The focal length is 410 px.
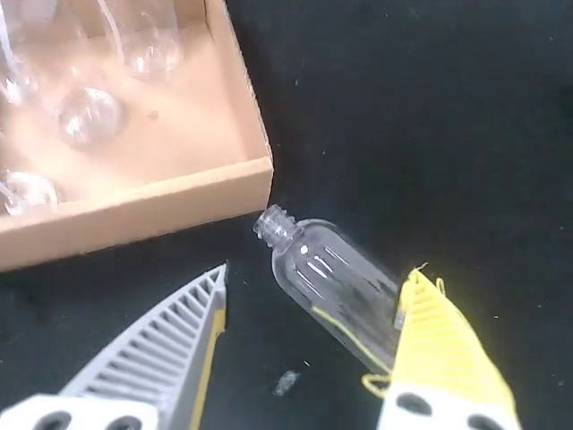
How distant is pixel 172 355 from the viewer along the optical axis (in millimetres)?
91

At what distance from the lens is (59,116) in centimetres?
24.9

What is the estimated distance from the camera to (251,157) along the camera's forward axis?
9.06 inches

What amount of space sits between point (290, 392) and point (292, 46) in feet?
0.71

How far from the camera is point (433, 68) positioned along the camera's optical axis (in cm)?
28.0

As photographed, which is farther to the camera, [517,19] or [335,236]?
[517,19]

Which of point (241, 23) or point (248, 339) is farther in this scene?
point (241, 23)

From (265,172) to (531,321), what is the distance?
0.544 ft

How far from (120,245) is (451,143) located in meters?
0.21

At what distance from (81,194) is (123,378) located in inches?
6.84

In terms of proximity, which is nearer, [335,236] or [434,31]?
[335,236]

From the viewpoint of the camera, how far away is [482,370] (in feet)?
0.28

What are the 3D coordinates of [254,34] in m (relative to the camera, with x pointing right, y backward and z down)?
(-0.015, -0.283, -0.121)

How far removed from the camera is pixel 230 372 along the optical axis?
0.20 m

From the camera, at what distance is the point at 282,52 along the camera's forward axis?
0.914ft

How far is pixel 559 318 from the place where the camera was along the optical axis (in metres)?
0.22

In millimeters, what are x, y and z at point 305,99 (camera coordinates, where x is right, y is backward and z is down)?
(19, -265, -71)

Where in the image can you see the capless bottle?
(336, 286)
